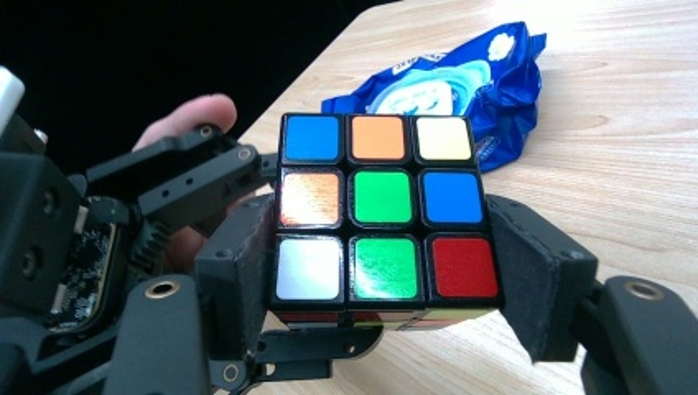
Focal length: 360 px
<question>Roughly how far is the wipes pack at (460, 81) from the point at (619, 106) in the actual scene in cm?</question>
<answer>11.2 cm</answer>
<question>If I'm looking through this camera, how far away is the point at (218, 288) in cm?</question>
<answer>6.6 cm</answer>
<question>the point at (619, 106) further than 40 cm from cam</question>
<answer>No</answer>
